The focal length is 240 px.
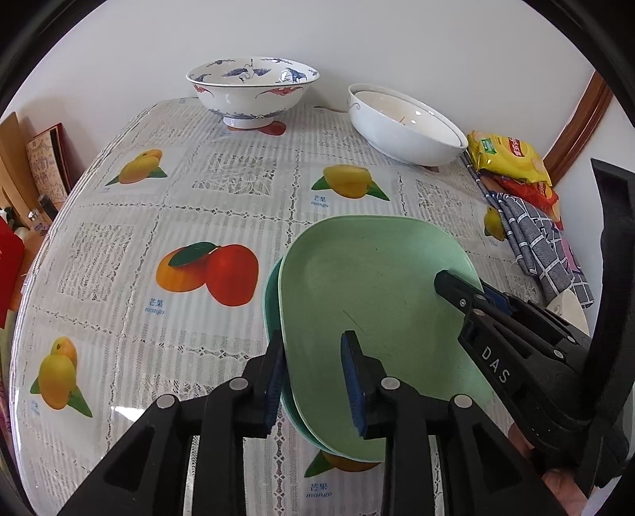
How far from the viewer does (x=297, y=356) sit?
0.397 feet

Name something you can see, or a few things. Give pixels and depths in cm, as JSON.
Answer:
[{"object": "blue-and-red crane-patterned bowl", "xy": [252, 91], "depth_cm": 20.3}, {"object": "light green plate", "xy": [373, 302], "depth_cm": 15.7}, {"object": "bench", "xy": [238, 191], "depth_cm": 21.9}, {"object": "darker green plate", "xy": [272, 302], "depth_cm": 13.0}]

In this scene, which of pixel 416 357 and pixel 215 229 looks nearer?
pixel 416 357

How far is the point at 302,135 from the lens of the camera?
29.3 cm

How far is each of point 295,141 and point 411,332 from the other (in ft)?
0.870

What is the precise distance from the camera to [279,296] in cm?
12.3

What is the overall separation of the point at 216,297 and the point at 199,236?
0.059 m

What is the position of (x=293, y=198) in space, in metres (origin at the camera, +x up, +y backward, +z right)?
(0.074, -0.226, -0.019)

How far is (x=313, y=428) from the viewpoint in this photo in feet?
0.329

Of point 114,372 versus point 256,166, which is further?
point 256,166

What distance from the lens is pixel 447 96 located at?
33.3cm

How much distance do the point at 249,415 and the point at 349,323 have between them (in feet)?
0.303

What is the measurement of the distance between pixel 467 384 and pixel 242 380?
143 millimetres

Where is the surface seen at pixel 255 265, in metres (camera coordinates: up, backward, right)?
(0.008, -0.186, -0.045)

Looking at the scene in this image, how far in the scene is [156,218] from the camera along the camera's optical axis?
18.7 cm

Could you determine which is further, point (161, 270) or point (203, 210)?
point (203, 210)

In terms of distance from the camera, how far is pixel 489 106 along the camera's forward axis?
32.6cm

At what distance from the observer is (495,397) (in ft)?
0.542
